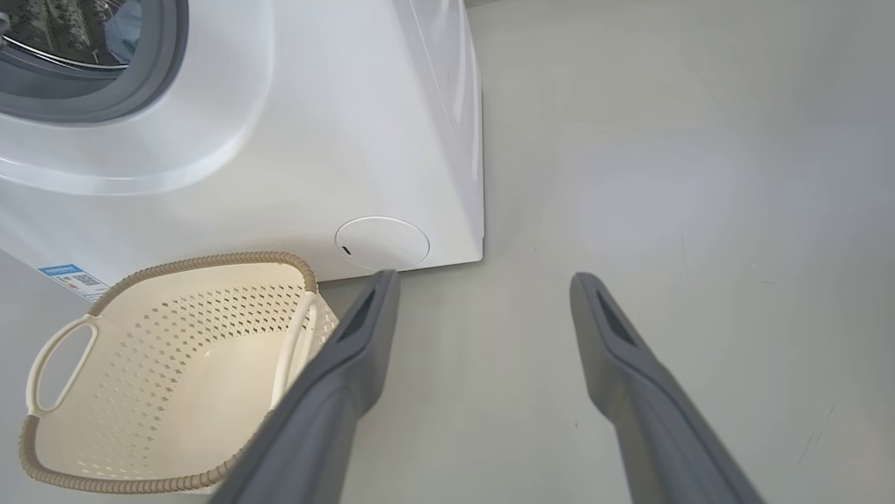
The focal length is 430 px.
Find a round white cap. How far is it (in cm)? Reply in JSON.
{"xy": [382, 242], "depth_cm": 48.3}
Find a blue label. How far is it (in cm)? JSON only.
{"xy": [72, 277], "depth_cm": 54.7}
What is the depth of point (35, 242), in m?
0.488
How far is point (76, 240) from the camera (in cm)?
48.4
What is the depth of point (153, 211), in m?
0.445
